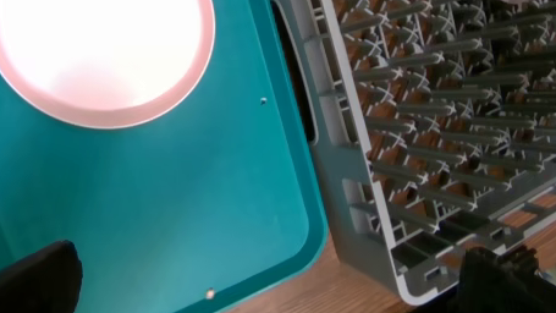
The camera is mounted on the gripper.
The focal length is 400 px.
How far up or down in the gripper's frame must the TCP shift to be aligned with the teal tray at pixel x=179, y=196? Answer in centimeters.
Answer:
16.3 down
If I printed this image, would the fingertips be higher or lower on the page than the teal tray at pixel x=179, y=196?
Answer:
lower
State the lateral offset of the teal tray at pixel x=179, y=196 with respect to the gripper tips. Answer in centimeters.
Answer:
8.9 left
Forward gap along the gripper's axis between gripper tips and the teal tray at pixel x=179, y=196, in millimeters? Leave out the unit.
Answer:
245
